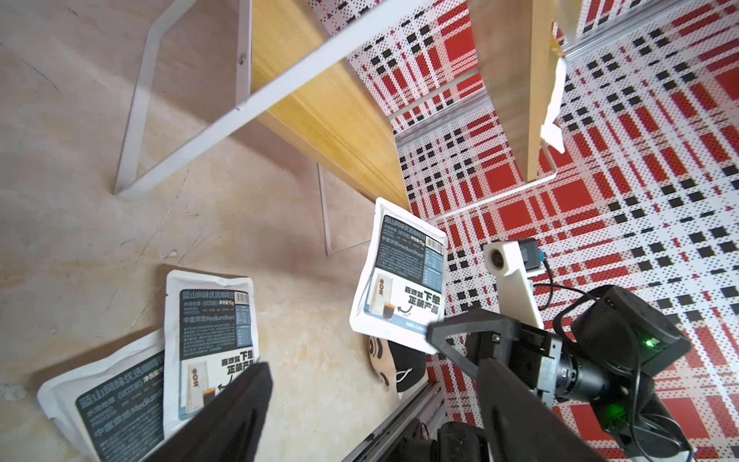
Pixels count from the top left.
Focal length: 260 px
1. Now determine: the floor pouches seen at 211,319 or the point at 413,390, which is farther from the camera?
The more distant is the point at 413,390.
2. how about the point at 353,32, is it farther than 10 inches from the camera
no
3. Say the depth of the point at 468,443. (Unit: inches)
About 15.8 inches.
4. Which of the point at 344,96 and the point at 657,131 is at the front, depth-wise?
The point at 344,96 is closer to the camera.
5. What's the range from the camera to the point at 129,25? (Unit: inches)
10.8 inches or so.
